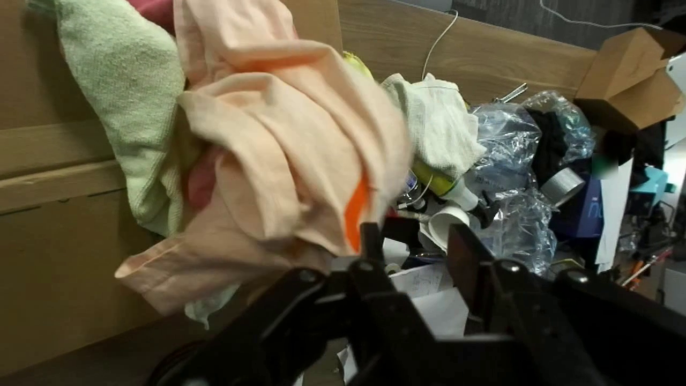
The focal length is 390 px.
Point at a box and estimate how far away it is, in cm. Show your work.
Pixel: (629, 97)
Edge pixels: (629, 133), (631, 31)
Size in the image = sqrt((631 - 629)^2 + (133 - 31)^2) = 102 px
Actual size: about 27.5 cm
Depth = focal length * actual size / size in the image = 390 * 27.5 / 102 = 105.1 cm
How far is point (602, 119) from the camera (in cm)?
114.5
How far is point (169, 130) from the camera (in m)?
0.340
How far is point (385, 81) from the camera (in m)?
0.759
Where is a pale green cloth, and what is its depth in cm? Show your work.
Pixel: (120, 49)
Edge pixels: (99, 117), (183, 74)
Size in the image = sqrt((183 - 99)^2 + (117 - 74)^2) = 94 px
Actual size: about 7.9 cm
Depth = focal length * actual size / size in the image = 390 * 7.9 / 94 = 32.8 cm
